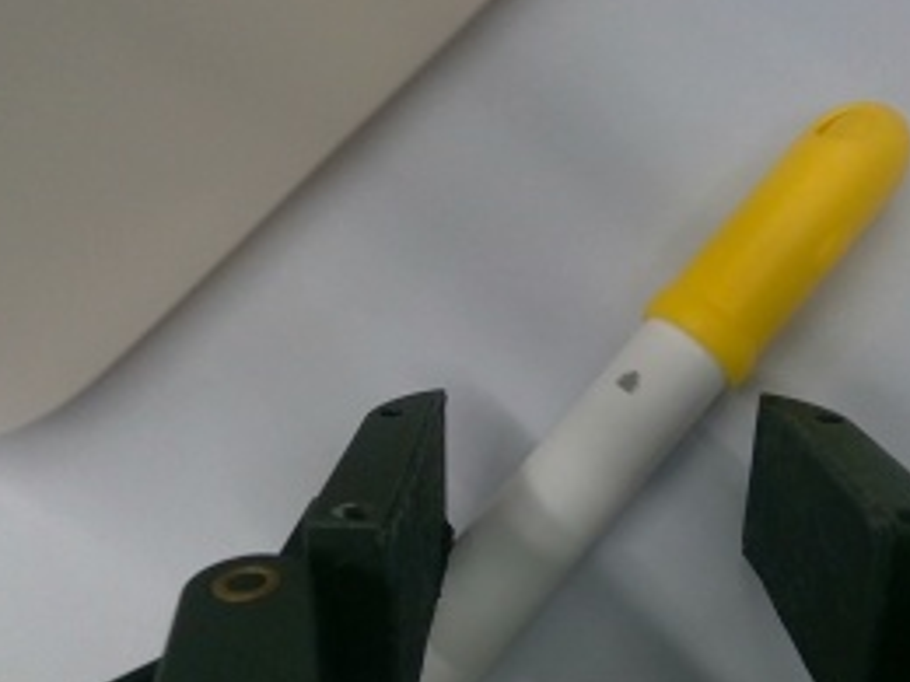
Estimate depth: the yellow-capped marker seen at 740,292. Around 10.7 centimetres
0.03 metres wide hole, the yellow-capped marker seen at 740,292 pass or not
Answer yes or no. Yes
